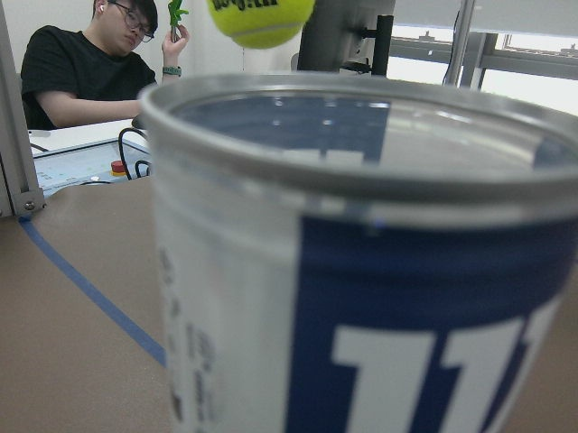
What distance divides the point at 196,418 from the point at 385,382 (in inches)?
3.23

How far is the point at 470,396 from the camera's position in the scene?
0.100m

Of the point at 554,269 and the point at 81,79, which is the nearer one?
the point at 554,269

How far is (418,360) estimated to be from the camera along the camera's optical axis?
8.8 centimetres

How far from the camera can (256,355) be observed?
0.393 ft

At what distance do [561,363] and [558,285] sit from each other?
255mm

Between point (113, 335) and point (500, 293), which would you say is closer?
point (500, 293)

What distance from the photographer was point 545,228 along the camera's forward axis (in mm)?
94

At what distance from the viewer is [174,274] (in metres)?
0.097

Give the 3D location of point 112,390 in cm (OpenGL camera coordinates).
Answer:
(-11.3, -11.1, -26.9)

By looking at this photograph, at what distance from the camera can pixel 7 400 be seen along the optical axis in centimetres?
25.6

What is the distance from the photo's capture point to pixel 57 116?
1190 millimetres

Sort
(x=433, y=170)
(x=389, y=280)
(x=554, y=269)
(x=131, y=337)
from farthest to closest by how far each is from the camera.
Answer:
1. (x=131, y=337)
2. (x=433, y=170)
3. (x=554, y=269)
4. (x=389, y=280)

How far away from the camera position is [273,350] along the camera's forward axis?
0.117 meters

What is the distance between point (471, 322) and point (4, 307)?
1.185 feet

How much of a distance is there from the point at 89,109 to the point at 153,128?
4.196 ft

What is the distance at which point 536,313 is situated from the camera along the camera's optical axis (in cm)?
10.6

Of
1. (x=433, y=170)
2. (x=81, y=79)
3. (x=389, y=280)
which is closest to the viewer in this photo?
(x=389, y=280)

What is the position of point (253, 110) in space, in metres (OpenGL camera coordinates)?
(-0.015, 0.044, -0.172)

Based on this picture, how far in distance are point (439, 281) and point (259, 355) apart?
0.058 m

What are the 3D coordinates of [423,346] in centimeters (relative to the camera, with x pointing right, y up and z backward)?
(2.8, -2.7, -8.8)

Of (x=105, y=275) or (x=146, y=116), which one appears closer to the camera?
(x=146, y=116)

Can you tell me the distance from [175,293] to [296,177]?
0.043 m
